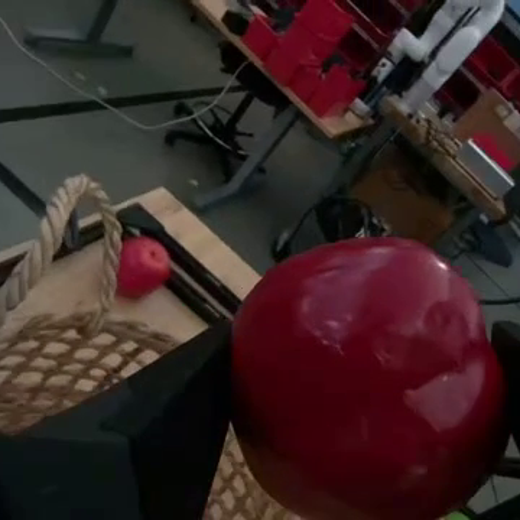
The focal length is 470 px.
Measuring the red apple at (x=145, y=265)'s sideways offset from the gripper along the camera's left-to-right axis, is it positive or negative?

negative

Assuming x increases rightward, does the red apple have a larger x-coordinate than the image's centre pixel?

no

